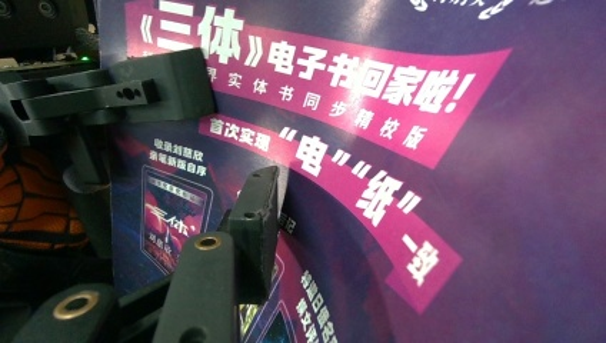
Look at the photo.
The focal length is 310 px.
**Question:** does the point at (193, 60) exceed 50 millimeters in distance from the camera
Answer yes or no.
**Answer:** yes

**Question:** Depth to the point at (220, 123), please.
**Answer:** The depth is 101 millimeters.

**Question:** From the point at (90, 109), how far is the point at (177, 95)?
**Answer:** Roughly 35 millimeters.

